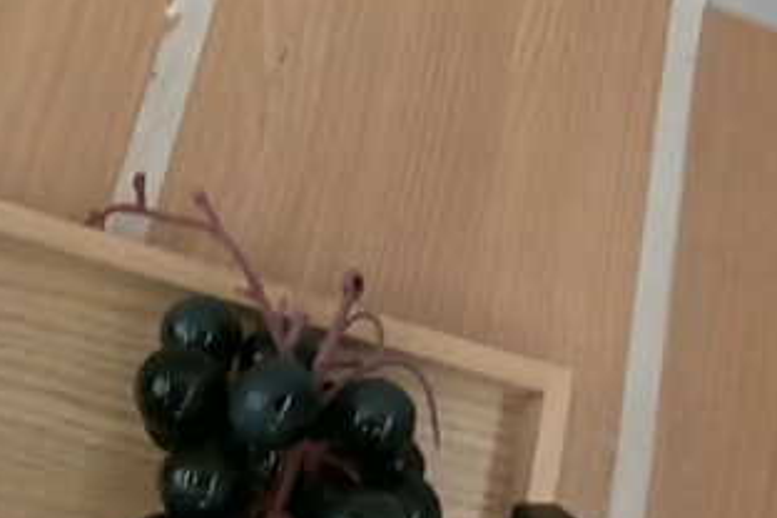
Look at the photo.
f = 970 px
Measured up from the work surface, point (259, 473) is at 1.6 in.
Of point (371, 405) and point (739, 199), point (371, 405) is higher.
